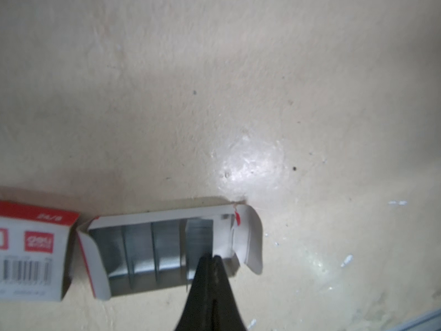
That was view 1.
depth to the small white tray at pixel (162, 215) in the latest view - 88 mm
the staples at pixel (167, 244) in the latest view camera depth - 93 mm
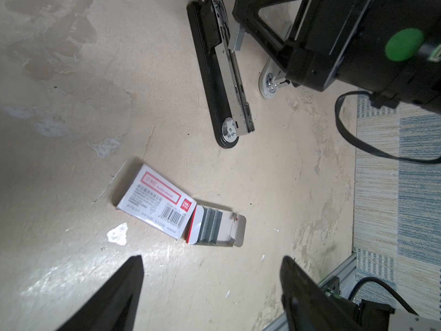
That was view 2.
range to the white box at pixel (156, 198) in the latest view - 167 mm
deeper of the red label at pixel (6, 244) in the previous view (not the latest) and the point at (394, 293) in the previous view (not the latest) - the point at (394, 293) in the previous view (not the latest)
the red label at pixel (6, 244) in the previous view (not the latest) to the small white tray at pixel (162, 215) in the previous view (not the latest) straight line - 59 mm
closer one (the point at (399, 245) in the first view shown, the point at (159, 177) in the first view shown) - the point at (159, 177) in the first view shown
